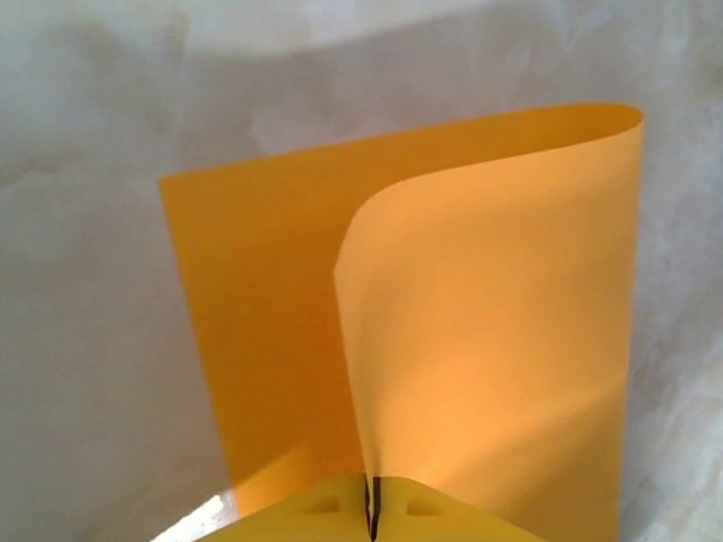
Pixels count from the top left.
Query: please estimate depth for the spot at pixel 628,263
Result: ~6.2 inches
Query: does the spot at pixel 276,36 exceed 2 inches in distance from the camera
Result: Yes
Query: What's the depth to the spot at pixel 450,479?
Result: ~5.1 inches
Query: In this picture, how far from the camera is the spot at pixel 322,113?
Result: ~3.9 inches
Query: depth of the spot at pixel 237,494
Result: ~4.0 inches
Query: Say the depth of the spot at pixel 328,252.
Result: ~4.0 inches
Query: For this image, is the spot at pixel 186,449 less than 8 inches away from the camera?
Result: Yes
